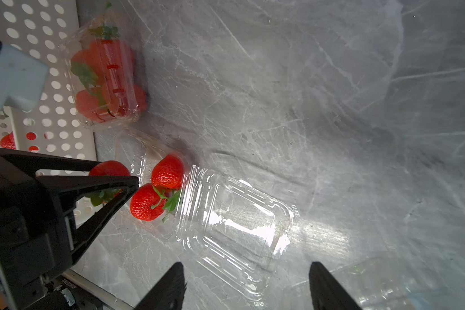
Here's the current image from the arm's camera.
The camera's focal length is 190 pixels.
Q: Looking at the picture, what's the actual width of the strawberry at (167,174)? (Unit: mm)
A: 32
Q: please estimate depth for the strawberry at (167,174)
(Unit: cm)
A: 19.6
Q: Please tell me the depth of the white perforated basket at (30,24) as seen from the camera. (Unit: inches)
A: 8.6
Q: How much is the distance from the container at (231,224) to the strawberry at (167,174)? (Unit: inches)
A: 3.3
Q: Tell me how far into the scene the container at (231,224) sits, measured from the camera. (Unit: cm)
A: 21.1
